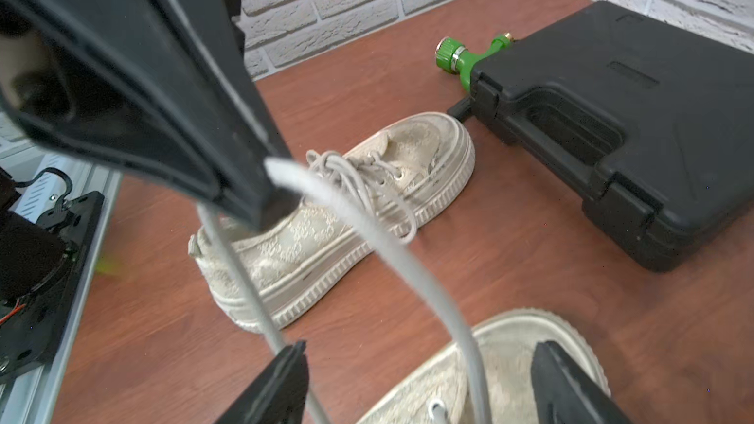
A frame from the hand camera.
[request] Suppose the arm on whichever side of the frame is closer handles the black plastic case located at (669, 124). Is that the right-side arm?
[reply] Yes
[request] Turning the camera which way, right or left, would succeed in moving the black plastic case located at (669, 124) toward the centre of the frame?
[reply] Right
